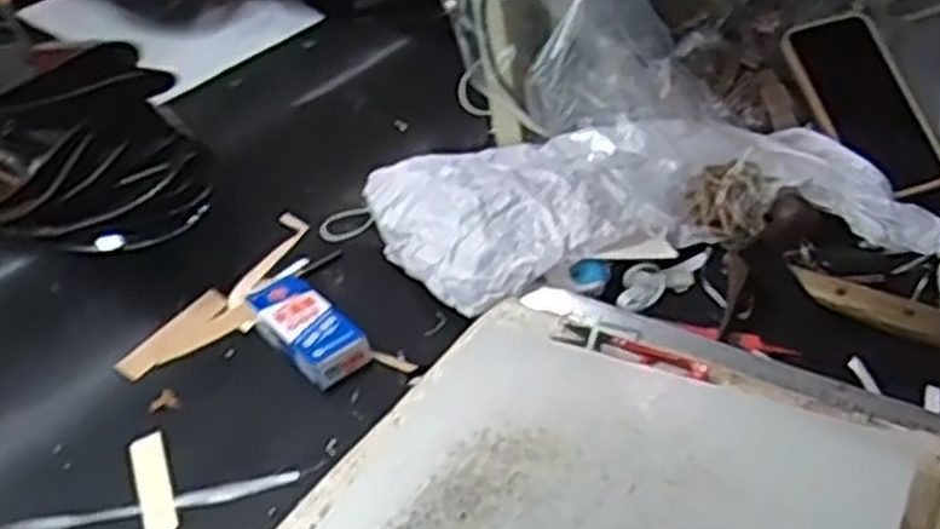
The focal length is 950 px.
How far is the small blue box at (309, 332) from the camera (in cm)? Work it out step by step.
Edge pixels: (261, 287), (355, 373)
Actual size: about 8.8 cm
Size in pixels = sqrt((355 - 261)^2 + (373 - 287)^2) = 127 px
Depth = focal length * actual size / size in pixels = 950 * 8.8 / 127 = 65.8 cm
